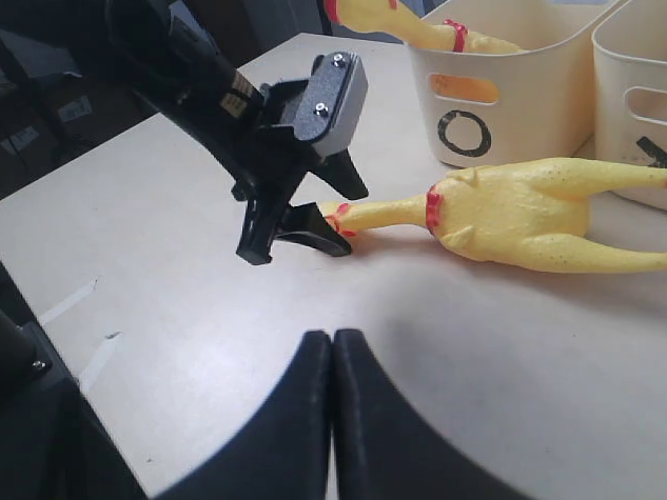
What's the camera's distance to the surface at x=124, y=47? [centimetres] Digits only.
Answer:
26.7
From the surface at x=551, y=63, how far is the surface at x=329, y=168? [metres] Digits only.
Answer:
0.224
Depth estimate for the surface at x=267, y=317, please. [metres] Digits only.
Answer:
0.490
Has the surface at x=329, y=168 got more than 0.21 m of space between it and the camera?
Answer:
Yes
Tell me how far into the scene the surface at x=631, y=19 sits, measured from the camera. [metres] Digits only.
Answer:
0.458
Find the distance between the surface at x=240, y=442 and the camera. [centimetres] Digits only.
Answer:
7.5
